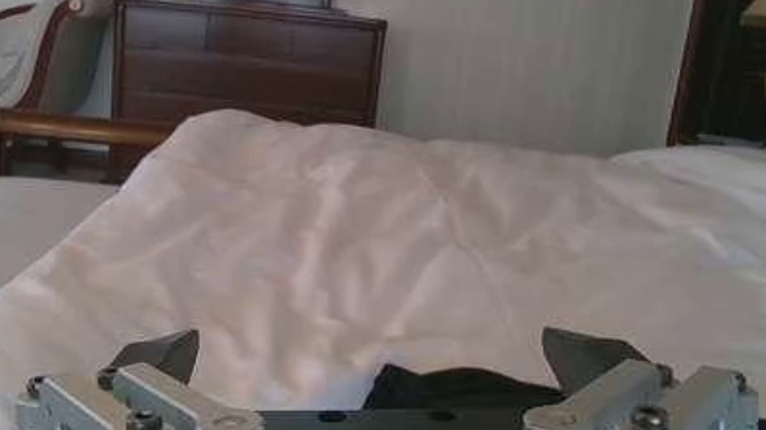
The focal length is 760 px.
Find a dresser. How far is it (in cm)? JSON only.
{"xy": [194, 56], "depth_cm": 318.8}
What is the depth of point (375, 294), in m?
0.766
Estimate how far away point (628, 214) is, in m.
1.237
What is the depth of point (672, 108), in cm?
369.6
